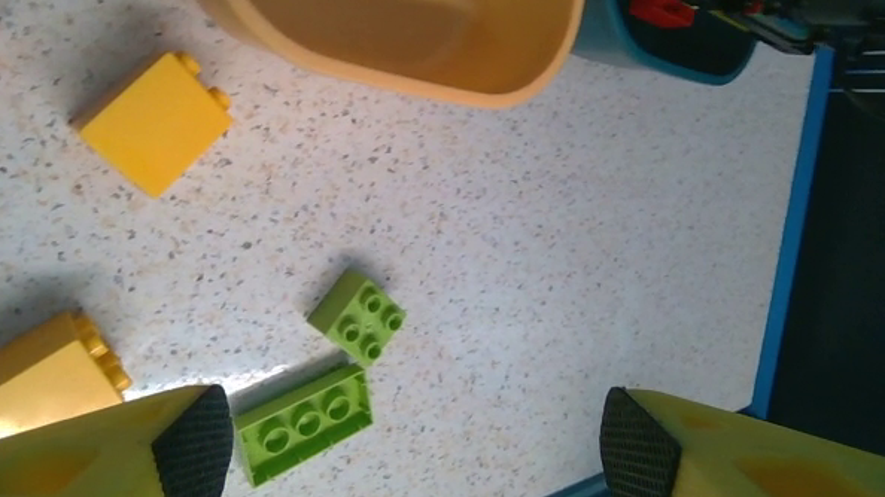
The lime green lego located at (356, 316), relative to the gripper: left side or right side?
Answer:
left
wrist view, fingers at the yellow block located at (151, 127), up or down?
Answer:
up
What forward advance puts the fingertips level with the lime green lego located at (356, 316)?
Answer:
14.3 cm
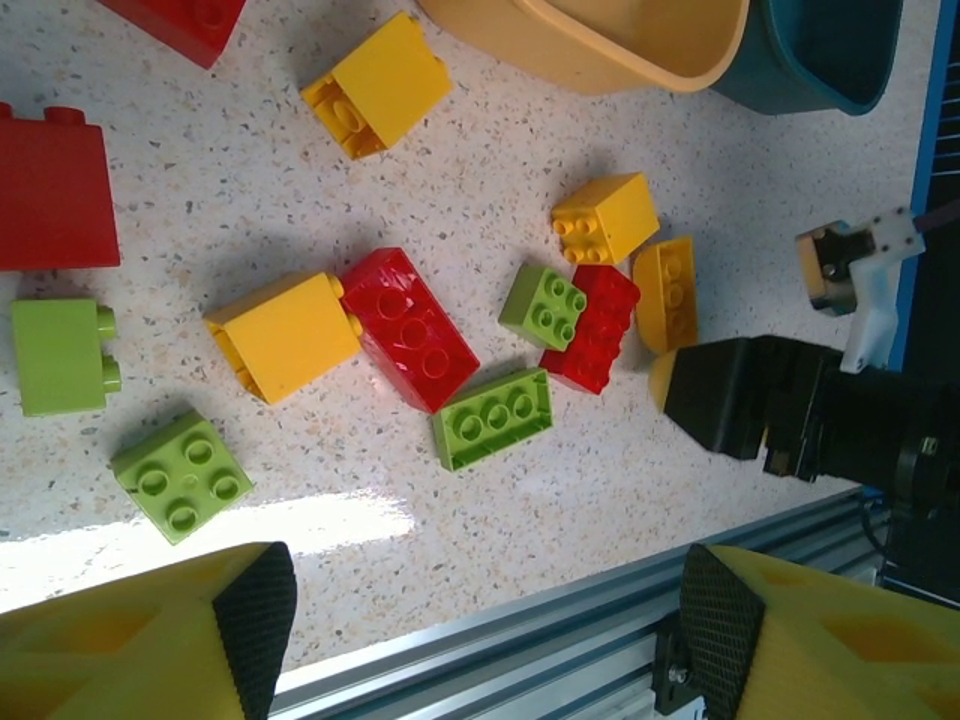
The yellow block located at (387, 83), relative to the gripper: left side or right side?
Answer:
left
wrist view, fingers at the yellow block located at (387, 83), up or down?
Answer:
up
What forward advance puts the fingertips level with the green brick located at (501, 413)?
Answer:
17.5 cm
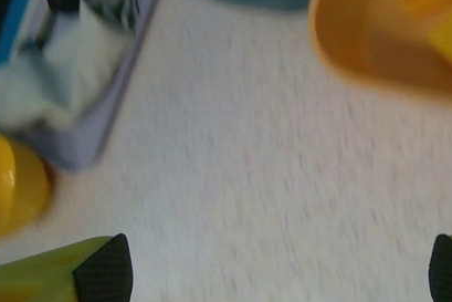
The yellow bowl located at (20, 181), relative to the gripper: left side or right side?
Answer:
left
What forward advance puts the fingertips level with the yellow bowl located at (20, 181)?
Answer:
27.6 cm
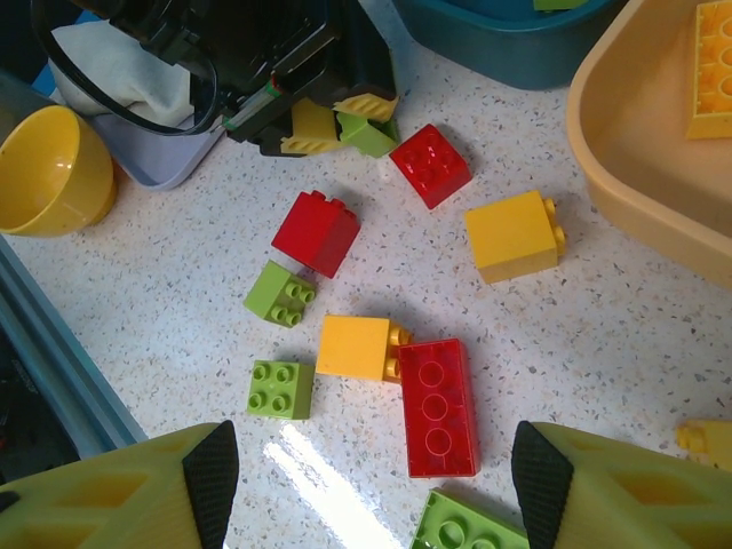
The yellow brick located at (515, 233), relative to the gripper: left side or right side?
Answer:
right
What forward advance puts the fingertips level with the yellow brick located at (515, 233)?
Answer:
13.6 cm
